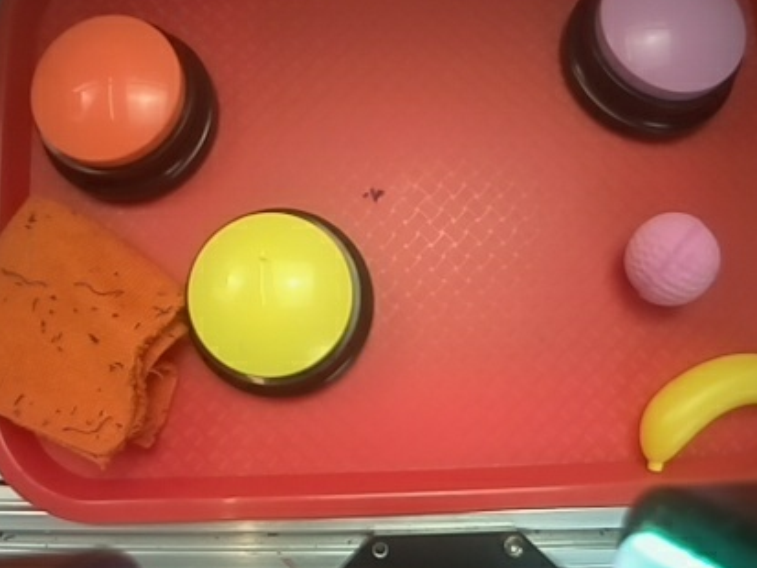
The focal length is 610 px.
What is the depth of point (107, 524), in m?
0.284
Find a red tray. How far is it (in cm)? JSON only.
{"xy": [462, 453], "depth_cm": 29.7}
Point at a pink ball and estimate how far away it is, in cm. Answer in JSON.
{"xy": [669, 261], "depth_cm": 26.1}
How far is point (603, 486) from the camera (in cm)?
28.5
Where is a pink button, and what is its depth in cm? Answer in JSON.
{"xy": [666, 30], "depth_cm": 27.0}
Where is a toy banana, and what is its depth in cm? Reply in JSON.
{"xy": [726, 402], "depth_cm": 28.0}
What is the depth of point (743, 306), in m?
0.301
